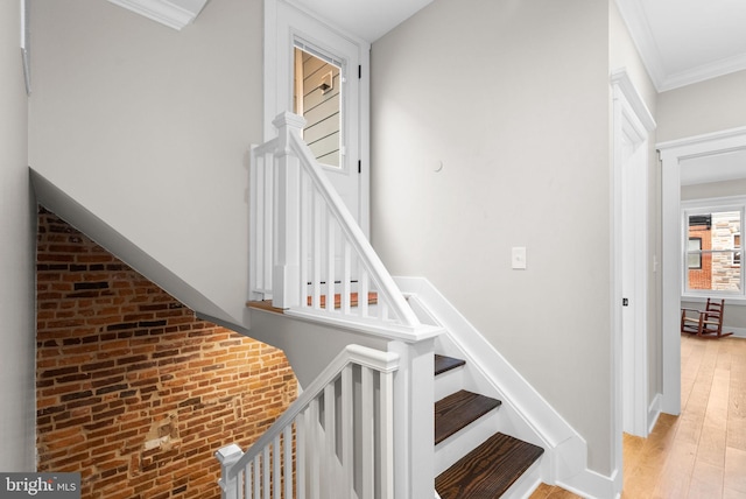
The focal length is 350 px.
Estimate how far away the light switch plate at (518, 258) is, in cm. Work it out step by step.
Opposite edges: (518, 246), (518, 269)
Physical size ≈ 13.8 cm
Apparent size = 269 - 246 = 23 px
Distance = focal length * physical size / apparent size = 350 * 13.8 / 23 = 210.0 cm
